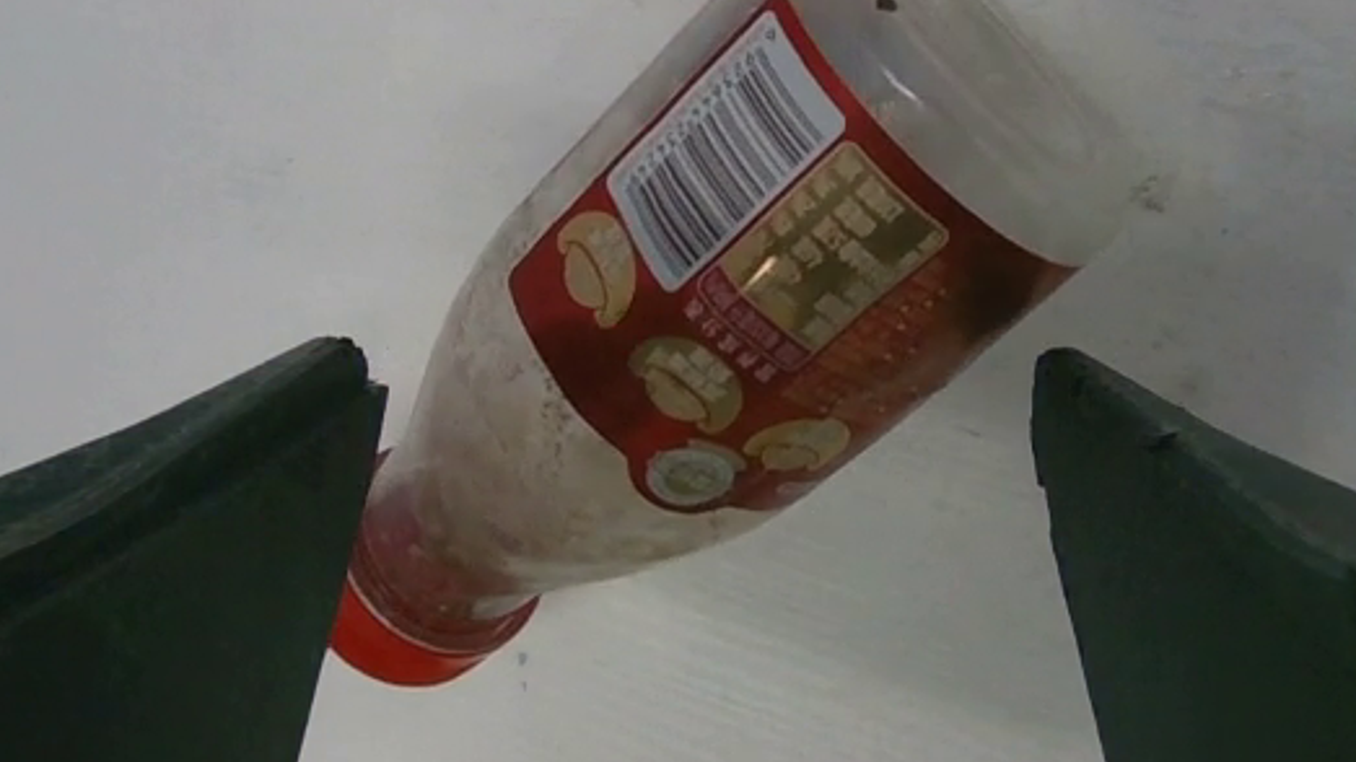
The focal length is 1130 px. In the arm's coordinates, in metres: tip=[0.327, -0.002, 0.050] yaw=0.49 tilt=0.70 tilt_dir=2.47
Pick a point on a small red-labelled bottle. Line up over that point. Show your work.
Small red-labelled bottle: at (851, 174)
Where the gripper would land: (696, 366)
Gap right in the image ≈ 0.023 m
Gap up in the image ≈ 0.031 m
Image right, in the arm's axes = (cos(yaw), sin(yaw)) = (cos(0.49), sin(0.49)) = (0.882, 0.471)
Image up, in the arm's axes = (-sin(yaw), cos(yaw)) = (-0.471, 0.882)
Move = gap right × image right + gap up × image up = 0.023 × (0.882, 0.471) + 0.031 × (-0.471, 0.882) = (0.006, 0.038) m
Target = tip + move = (0.327, -0.002) + (0.006, 0.038) = (0.333, 0.036) m
Distance to move = √(0.006² + 0.038²) = 0.038 m
Lined up before the move (within 0.02 m)? 0.038 ≥ 0.02, so no
